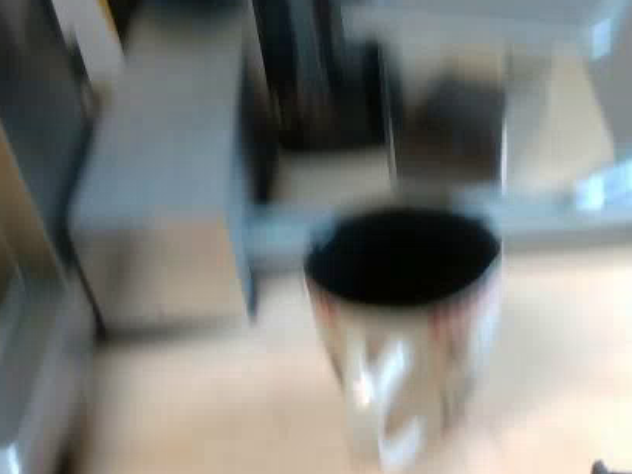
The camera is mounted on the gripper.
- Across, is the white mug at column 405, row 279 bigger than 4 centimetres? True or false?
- True
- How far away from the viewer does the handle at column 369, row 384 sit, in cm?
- 36.8 centimetres
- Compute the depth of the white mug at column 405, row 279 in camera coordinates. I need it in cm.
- 43.6 centimetres
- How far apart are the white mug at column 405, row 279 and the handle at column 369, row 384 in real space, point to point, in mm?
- 85 millimetres
